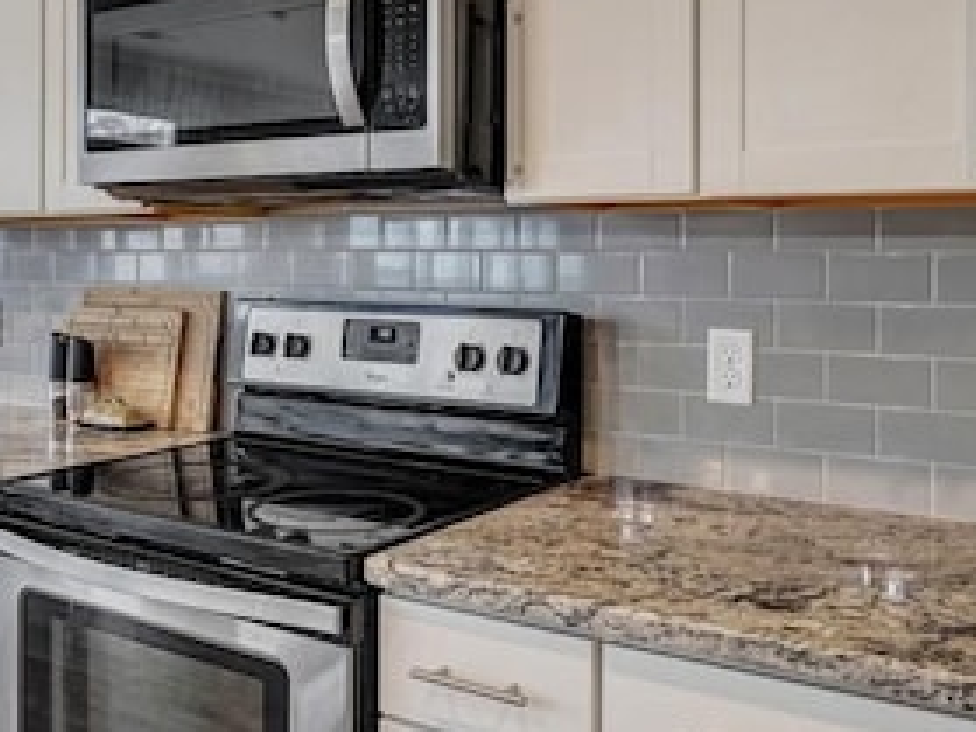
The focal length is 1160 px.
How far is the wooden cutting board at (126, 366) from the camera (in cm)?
249.8
